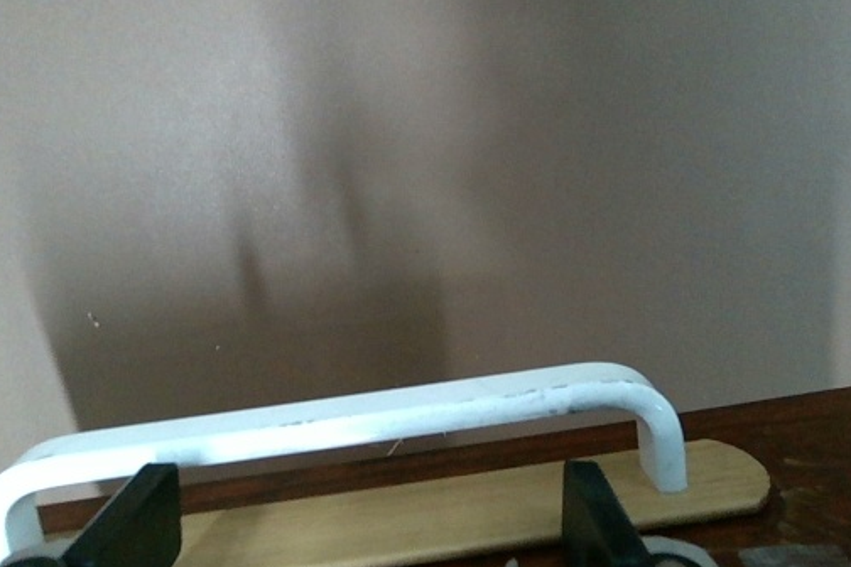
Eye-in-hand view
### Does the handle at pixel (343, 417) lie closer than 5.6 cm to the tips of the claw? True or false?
True

